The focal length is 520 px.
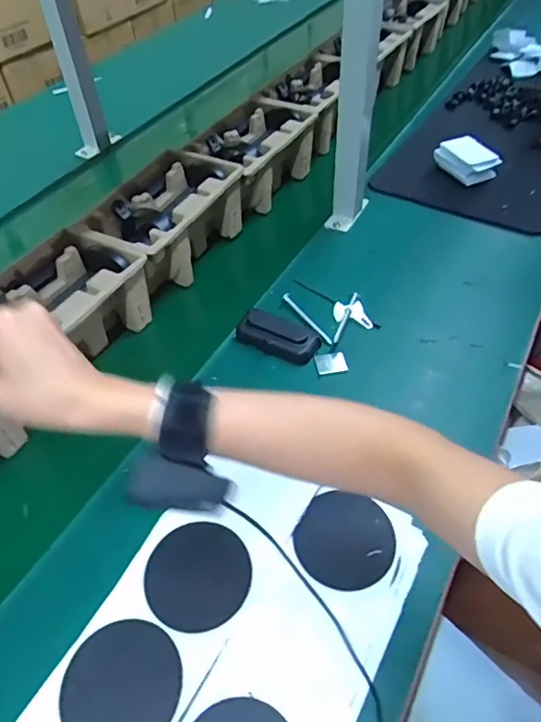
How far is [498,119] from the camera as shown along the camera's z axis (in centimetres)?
107.7

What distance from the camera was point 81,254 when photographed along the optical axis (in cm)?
68.2

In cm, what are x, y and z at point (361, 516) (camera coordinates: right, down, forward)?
(8.8, 15.0, 50.2)

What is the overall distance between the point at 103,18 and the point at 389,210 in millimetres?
1792

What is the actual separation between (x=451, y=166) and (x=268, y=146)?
0.34 m

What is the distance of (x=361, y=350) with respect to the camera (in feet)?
2.15

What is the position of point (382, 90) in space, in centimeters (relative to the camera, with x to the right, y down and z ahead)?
(27.9, -67.5, 129.6)

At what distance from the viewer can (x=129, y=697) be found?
0.41m

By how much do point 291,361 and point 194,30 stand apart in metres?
1.38

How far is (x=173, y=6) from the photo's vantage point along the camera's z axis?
7.477 ft

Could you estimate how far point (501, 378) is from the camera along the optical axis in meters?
0.65

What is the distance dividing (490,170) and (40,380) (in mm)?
861

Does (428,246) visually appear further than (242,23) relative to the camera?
No

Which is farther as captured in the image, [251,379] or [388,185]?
[388,185]

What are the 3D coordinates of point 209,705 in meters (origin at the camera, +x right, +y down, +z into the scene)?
(-0.048, 0.272, 0.410)

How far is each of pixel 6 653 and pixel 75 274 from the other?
43.0cm

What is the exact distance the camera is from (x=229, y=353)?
2.212ft

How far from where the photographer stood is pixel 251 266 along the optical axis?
87.5cm

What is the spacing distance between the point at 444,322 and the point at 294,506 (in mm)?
335

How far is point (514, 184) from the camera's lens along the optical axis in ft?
2.90

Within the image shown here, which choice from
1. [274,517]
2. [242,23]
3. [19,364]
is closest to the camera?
[19,364]

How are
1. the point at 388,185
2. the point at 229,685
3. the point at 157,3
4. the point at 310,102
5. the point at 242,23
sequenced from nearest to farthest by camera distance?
the point at 229,685 → the point at 310,102 → the point at 388,185 → the point at 242,23 → the point at 157,3

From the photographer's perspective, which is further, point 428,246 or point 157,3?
point 157,3
